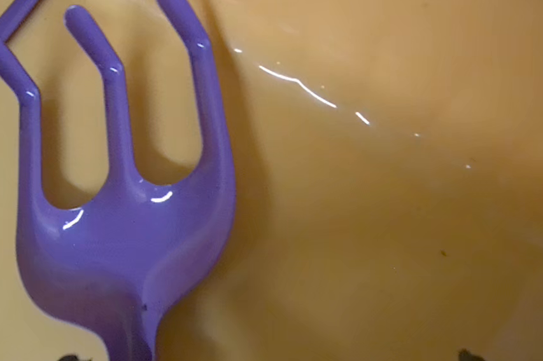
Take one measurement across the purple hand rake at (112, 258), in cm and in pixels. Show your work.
Actual size ≈ 7.0 cm
Edges: (21, 275), (227, 237)
Size in pixels = √((227 - 21)² + (275 - 237)²) = 209 px
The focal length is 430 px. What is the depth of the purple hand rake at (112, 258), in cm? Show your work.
Depth = focal length · actual size / size in pixels = 430 · 7.0 / 209 = 14.4 cm
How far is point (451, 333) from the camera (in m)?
0.125
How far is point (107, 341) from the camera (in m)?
0.132
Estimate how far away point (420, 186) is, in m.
0.137
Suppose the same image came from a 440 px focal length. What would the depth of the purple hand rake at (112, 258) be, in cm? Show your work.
Depth = focal length · actual size / size in pixels = 440 · 7.0 / 209 = 14.7 cm
